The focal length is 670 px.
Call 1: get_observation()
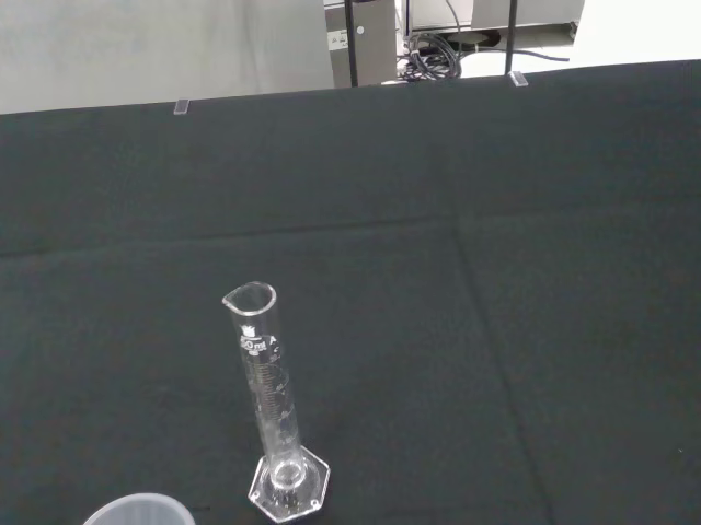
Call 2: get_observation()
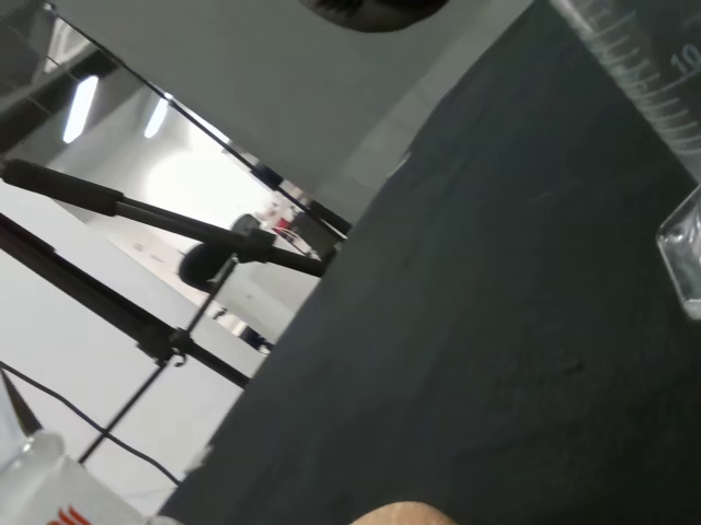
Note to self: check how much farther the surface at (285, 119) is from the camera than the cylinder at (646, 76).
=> About 206.1 cm
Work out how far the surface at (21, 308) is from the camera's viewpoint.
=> About 211.9 cm
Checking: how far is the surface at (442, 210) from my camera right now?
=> About 42.7 cm
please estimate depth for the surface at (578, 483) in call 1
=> About 50.2 cm
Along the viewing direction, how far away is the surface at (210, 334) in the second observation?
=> About 273.4 cm
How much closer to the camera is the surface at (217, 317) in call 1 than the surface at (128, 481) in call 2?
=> 131.4 cm
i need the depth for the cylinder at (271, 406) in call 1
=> About 42.8 cm
